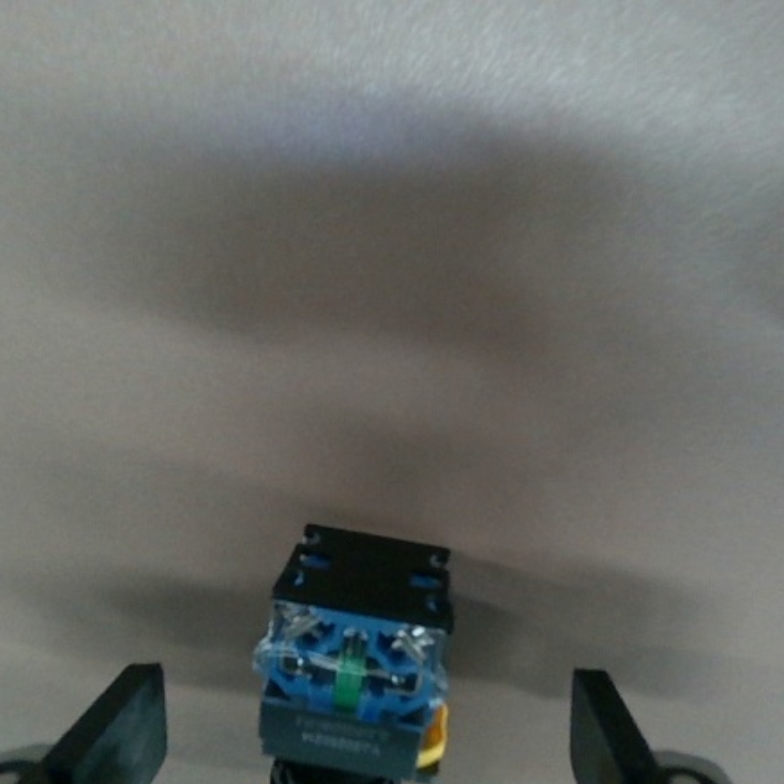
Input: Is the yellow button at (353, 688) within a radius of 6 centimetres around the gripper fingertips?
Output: Yes.
